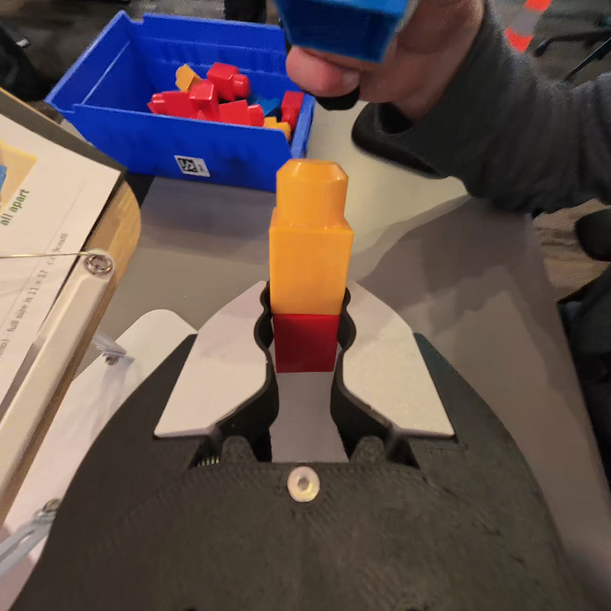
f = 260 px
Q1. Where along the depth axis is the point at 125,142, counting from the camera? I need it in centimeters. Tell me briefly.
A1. Estimated at 33.3 cm.

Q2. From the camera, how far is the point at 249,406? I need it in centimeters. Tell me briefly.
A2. Close to 6.7 cm.

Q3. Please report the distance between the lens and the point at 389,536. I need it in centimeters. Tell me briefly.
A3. Maybe 4.3 cm.

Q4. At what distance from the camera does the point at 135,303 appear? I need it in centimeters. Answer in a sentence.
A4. The point at 135,303 sits about 31.3 cm away.

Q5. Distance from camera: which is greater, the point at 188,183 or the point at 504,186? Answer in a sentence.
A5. That would be the point at 188,183.

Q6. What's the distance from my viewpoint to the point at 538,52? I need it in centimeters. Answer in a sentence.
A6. That's 184.6 cm.

